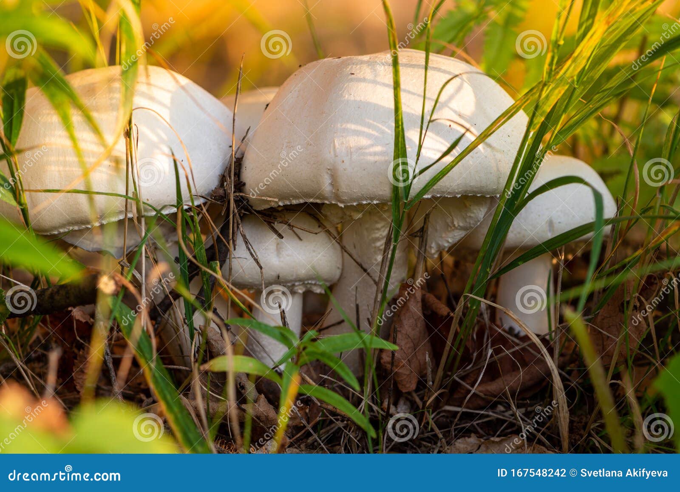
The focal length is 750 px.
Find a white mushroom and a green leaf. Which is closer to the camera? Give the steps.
White mushroom: at (363, 150), depth ≈ 21.4 cm
Green leaf: at (159, 380), depth ≈ 17.5 cm
Comparison: 17.5 < 21.4
Answer: green leaf
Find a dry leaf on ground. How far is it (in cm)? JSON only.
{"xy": [409, 339], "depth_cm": 24.8}
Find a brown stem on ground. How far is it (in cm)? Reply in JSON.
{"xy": [59, 297], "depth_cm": 21.5}
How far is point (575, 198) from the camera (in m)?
0.257
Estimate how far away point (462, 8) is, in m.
0.291
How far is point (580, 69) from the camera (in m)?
0.205
